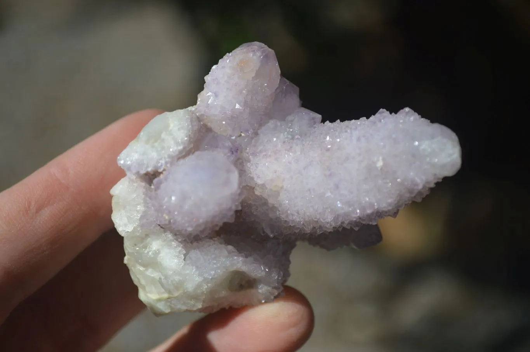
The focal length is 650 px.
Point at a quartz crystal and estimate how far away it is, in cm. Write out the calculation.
Pixel: (261, 185)
Edge pixels: (119, 230), (444, 127)
Size in pixels = √((444 - 119)² + (230 - 127)²) = 341 px
True size ≈ 9.6 cm
Distance from the camera = focal length × true size / size in pixels = 650 × 9.6 / 341 = 18.3 cm
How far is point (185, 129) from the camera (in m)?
0.180
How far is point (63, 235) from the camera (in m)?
0.232
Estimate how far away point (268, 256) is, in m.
0.204
